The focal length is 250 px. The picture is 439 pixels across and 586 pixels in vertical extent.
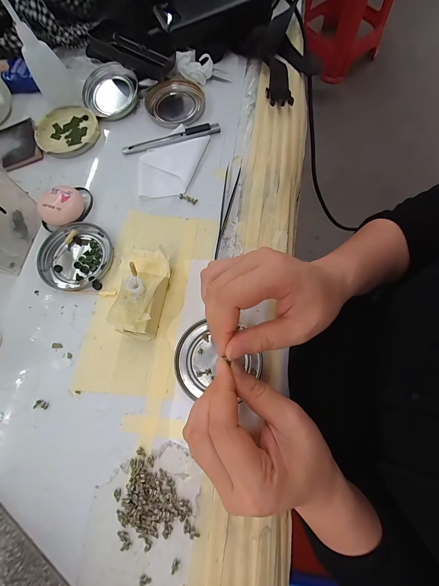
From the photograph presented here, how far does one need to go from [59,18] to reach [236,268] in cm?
49.3

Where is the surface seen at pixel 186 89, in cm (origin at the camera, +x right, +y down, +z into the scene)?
(-4.6, -28.0, 34.4)

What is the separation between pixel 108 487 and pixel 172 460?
0.188 ft

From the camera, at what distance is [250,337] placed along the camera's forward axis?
16.6 cm

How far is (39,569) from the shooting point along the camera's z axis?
0.191m

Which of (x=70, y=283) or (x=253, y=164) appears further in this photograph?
(x=253, y=164)

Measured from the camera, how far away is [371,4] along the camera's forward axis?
1393 millimetres

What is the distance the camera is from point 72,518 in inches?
8.18

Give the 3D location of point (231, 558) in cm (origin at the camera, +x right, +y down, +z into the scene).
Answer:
(1.0, 20.5, 19.3)

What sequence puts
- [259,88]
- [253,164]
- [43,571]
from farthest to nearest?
1. [259,88]
2. [253,164]
3. [43,571]

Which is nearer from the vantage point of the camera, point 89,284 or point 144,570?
point 144,570

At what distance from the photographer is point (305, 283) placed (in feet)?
0.548

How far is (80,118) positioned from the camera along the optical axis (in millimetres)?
338

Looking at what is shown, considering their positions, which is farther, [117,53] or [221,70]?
[221,70]

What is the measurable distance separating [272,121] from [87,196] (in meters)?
0.245

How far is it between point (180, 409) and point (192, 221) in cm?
19.8

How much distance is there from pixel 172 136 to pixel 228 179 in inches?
3.80

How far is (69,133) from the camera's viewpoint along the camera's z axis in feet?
1.094

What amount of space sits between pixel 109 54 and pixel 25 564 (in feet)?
1.741

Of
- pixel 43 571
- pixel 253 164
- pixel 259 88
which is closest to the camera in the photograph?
pixel 43 571

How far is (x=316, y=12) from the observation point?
1.408 meters

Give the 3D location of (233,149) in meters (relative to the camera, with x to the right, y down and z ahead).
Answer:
(0.018, -0.180, 0.314)

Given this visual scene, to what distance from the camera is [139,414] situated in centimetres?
23.0
